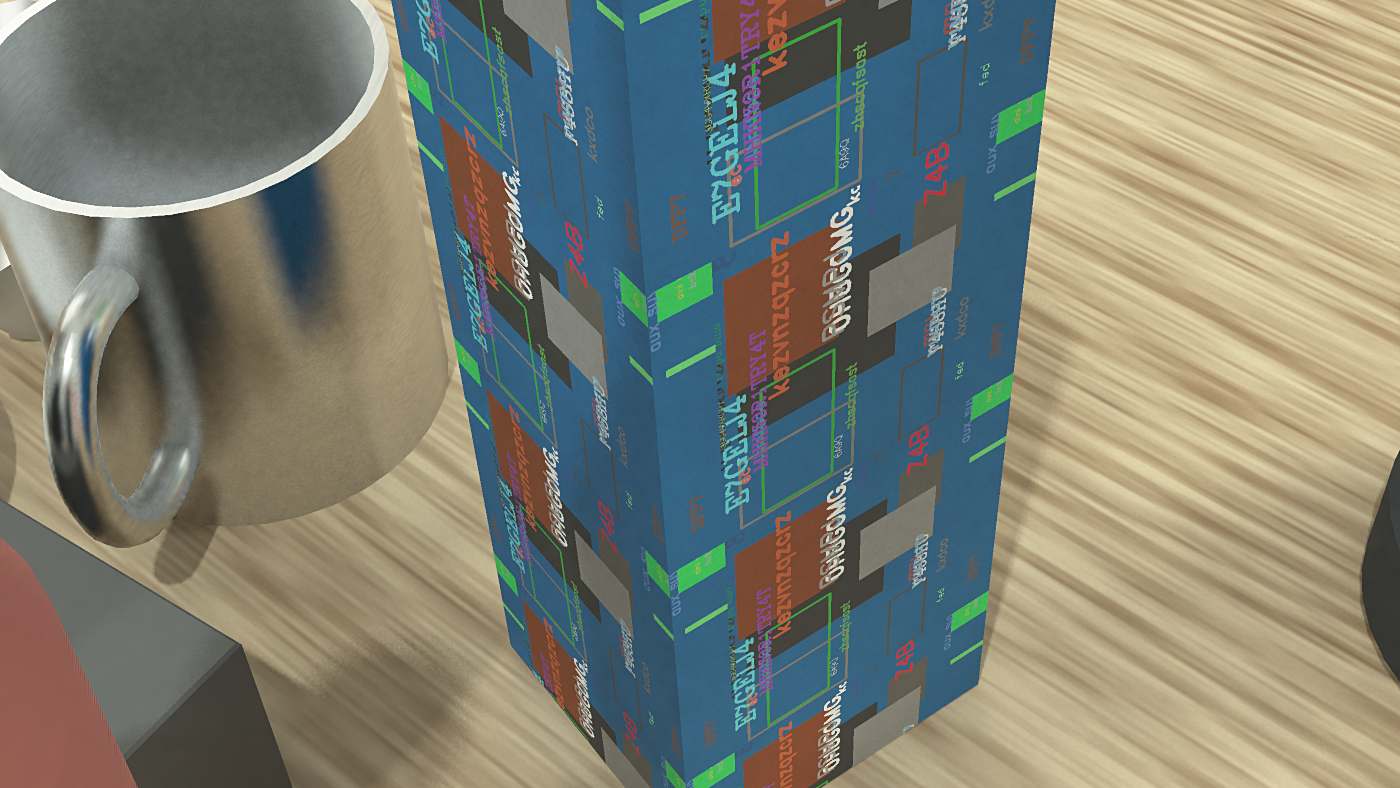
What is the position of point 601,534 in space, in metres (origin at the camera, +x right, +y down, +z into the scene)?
(-0.017, 0.024, 0.332)

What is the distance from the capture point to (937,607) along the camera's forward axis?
0.376 m

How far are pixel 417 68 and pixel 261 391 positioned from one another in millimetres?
135

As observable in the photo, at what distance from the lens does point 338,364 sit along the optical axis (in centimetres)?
42.3

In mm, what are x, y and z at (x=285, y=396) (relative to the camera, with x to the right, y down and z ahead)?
(-89, 1, 420)

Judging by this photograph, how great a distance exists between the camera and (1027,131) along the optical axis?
298 mm

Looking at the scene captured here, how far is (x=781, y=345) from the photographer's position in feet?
0.962

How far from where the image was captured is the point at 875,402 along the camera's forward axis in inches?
12.54

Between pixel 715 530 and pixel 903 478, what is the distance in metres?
0.042

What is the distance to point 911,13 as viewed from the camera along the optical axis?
10.43 inches

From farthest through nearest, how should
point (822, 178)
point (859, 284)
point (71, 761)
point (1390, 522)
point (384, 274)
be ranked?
1. point (384, 274)
2. point (1390, 522)
3. point (859, 284)
4. point (822, 178)
5. point (71, 761)

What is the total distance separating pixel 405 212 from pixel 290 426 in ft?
0.173

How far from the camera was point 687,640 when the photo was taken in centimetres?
32.8

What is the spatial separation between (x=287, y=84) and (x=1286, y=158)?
25.9 centimetres

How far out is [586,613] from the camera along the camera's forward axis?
361 millimetres

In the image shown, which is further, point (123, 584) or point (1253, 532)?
point (1253, 532)

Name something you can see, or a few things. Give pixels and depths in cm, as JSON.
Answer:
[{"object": "mug", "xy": [228, 294], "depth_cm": 39.5}]

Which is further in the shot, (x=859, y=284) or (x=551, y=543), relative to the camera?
(x=551, y=543)
